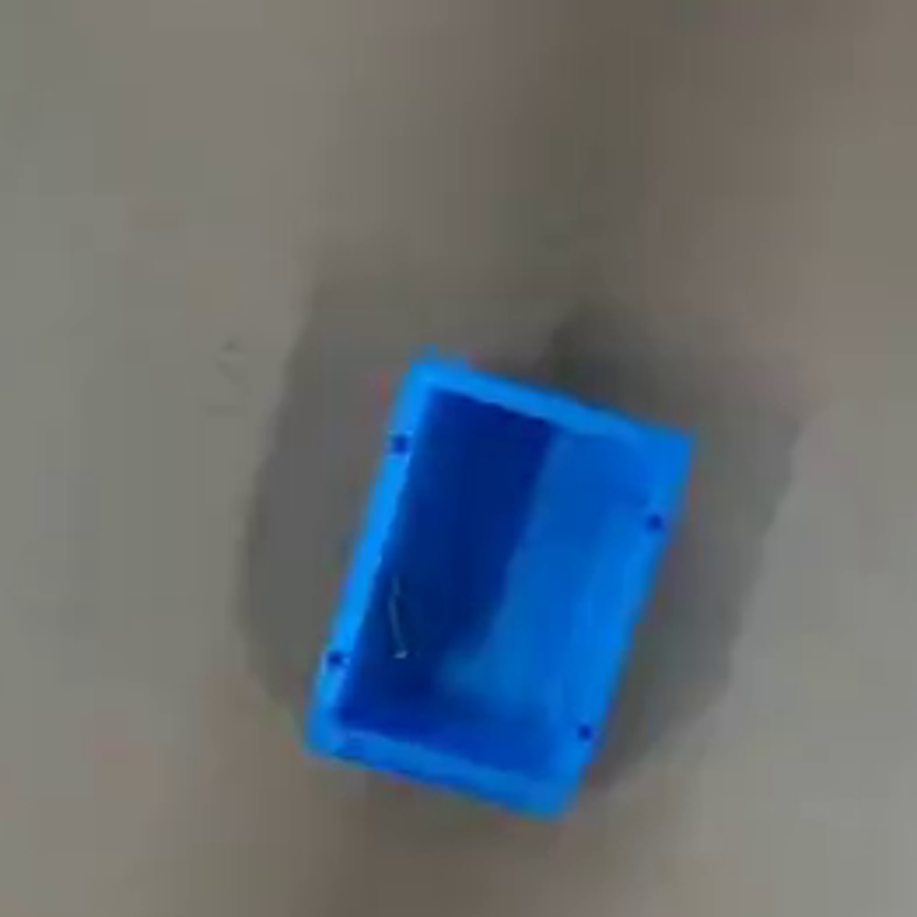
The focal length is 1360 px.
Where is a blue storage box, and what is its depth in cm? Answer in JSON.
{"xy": [526, 505], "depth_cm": 60.2}
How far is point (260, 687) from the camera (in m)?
0.61
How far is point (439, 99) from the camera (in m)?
0.57
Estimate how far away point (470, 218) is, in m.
0.58
